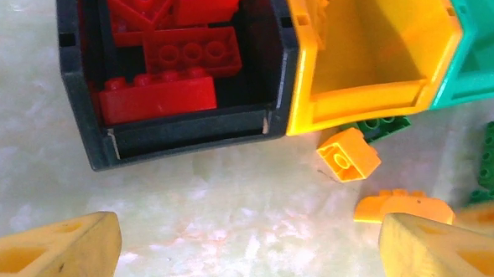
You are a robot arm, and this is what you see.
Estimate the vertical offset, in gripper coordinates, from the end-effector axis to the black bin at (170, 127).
30 mm down.
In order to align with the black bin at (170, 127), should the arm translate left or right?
Left.
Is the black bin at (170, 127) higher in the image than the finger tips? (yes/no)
Yes.
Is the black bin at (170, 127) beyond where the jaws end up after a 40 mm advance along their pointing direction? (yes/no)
Yes.
